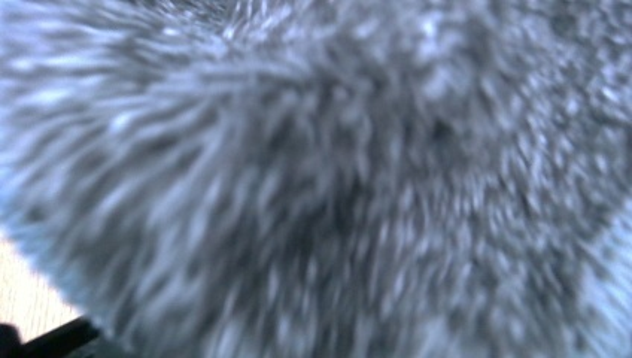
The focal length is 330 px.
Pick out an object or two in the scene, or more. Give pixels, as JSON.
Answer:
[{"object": "cloth", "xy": [321, 172]}]

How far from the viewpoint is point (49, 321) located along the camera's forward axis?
0.129 meters
